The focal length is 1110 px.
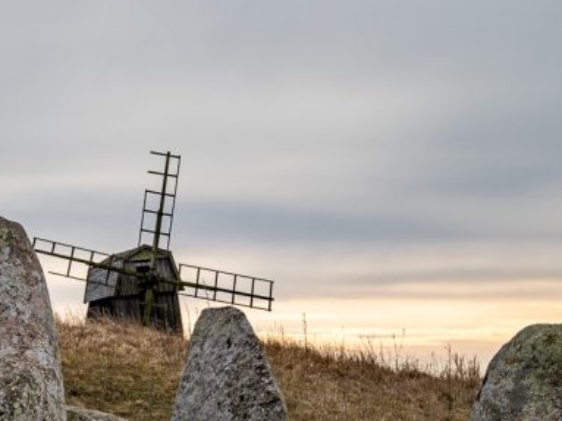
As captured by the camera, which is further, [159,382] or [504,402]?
[159,382]

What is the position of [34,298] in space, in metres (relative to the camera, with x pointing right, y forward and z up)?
(-4.04, 17.97, -1.45)

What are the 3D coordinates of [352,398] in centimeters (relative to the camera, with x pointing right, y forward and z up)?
(175, 2735, -461)

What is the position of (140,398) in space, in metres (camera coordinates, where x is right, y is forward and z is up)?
(-3.25, 25.47, -4.35)

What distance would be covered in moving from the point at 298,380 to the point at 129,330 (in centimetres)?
704

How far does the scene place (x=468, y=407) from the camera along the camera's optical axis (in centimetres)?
2804

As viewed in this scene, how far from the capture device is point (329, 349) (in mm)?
32240

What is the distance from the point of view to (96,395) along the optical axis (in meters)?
25.3

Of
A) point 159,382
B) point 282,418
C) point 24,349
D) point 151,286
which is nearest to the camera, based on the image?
point 282,418

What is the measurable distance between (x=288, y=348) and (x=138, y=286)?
10.9 meters

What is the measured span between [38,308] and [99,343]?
1244cm

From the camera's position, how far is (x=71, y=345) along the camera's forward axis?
97.8 ft

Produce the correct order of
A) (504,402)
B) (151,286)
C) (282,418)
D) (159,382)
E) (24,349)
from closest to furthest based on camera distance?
(504,402), (282,418), (24,349), (159,382), (151,286)

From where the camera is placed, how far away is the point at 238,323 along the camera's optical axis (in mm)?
14546

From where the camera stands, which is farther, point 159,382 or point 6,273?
point 159,382

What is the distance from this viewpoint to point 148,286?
134ft

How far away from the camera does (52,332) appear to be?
18058 millimetres

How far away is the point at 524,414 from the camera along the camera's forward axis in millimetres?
11643

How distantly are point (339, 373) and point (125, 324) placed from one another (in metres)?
8.55

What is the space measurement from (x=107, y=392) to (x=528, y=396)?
51.3 feet

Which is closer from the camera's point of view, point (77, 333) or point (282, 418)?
point (282, 418)

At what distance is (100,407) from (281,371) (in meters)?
6.05

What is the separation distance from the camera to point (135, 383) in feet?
87.3
